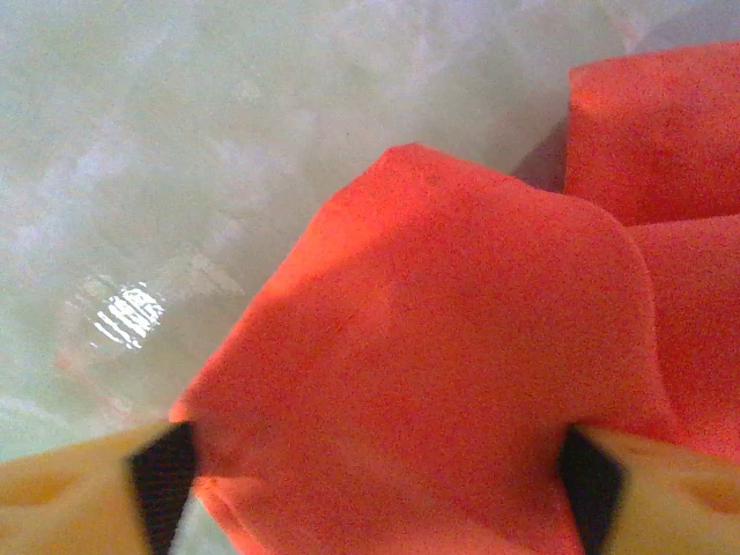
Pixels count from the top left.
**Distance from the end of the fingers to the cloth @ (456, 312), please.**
3.1 centimetres.

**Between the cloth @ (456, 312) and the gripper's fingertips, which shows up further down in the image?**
The gripper's fingertips.

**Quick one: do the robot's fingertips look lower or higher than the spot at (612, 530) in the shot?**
Higher.

